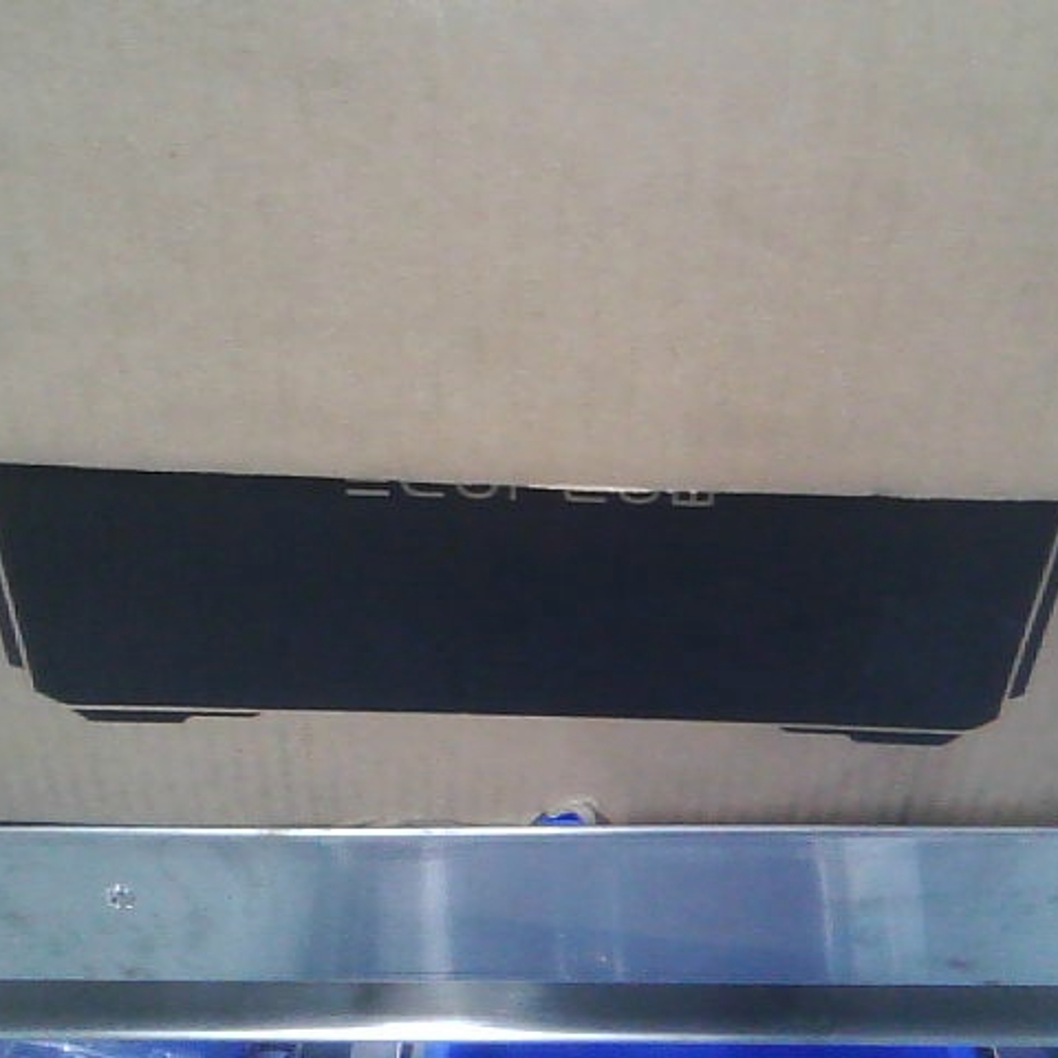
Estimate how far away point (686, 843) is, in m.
0.30
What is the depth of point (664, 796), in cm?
29.4
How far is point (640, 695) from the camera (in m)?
0.28
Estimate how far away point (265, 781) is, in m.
0.29
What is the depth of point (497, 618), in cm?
26.3
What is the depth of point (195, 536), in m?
0.25
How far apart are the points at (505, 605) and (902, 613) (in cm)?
9.6
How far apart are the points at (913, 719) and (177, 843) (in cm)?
20.2
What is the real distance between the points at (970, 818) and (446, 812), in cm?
14.4
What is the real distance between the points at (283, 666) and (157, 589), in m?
0.04
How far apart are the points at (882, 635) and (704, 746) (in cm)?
5.5
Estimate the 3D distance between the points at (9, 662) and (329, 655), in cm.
7.9
